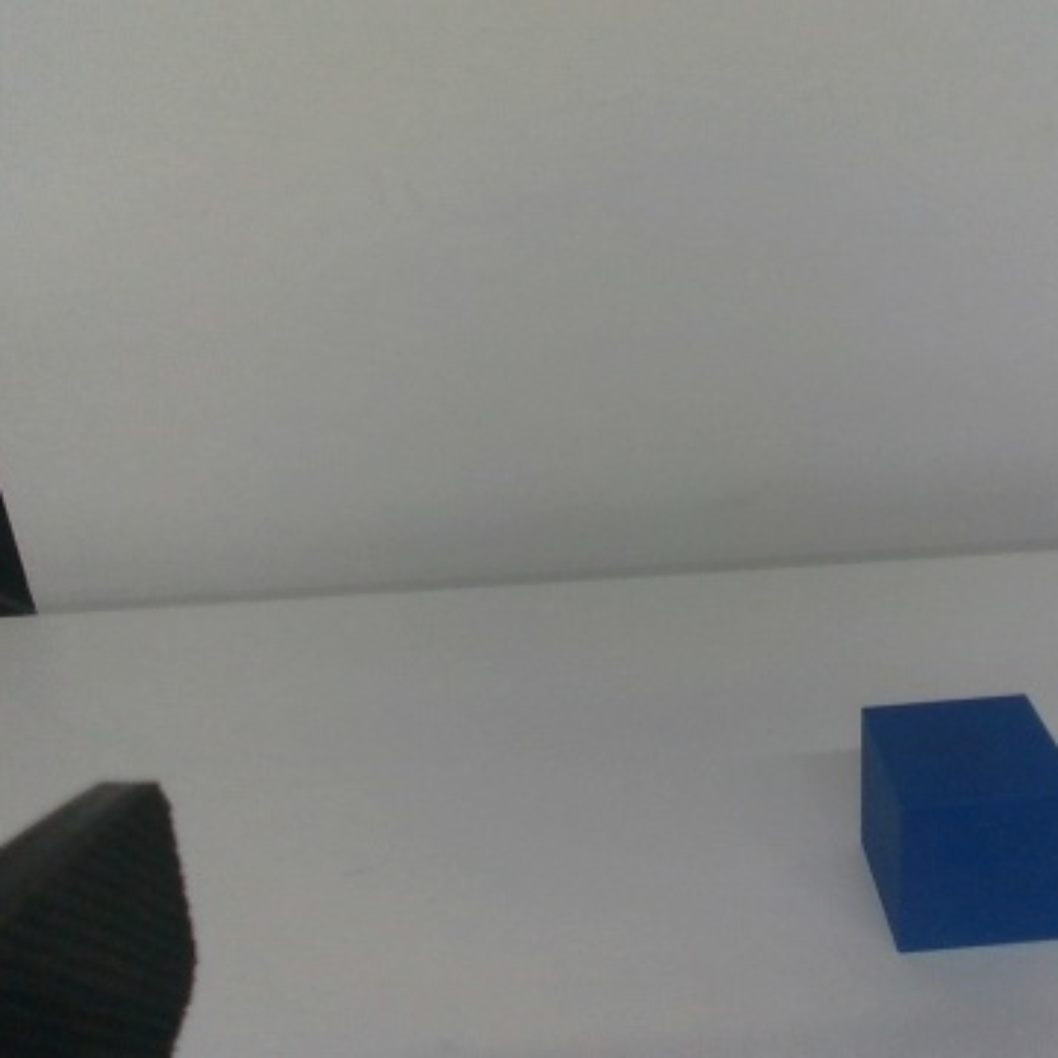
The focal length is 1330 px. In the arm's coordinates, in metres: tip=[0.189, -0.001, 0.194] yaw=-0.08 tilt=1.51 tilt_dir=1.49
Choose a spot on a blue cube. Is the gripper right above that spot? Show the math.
Blue cube: pixel (971, 818)
Where the gripper would land: below the image
Offset right in the image ≈ 0.078 m
Offset up in the image ≈ 0.192 m
Image right, in the arm's axes = (cos(yaw), sin(yaw)) = (cos(-0.08), sin(-0.08)) = (0.997, -0.080)
Image up, in the arm's axes = (-sin(yaw), cos(yaw)) = (0.080, 0.997)
Move = offset right · image right + offset up · image up = 0.078 · (0.997, -0.080) + 0.192 · (0.080, 0.997) = (0.093, 0.185) m
New position = tip + move = (0.189, -0.001) + (0.093, 0.185) = (0.282, 0.184) m
Length of the move = √(0.093² + 0.185²) = 0.207 m
Lined up (within 0.02 m)? 0.207 ≥ 0.02, so no
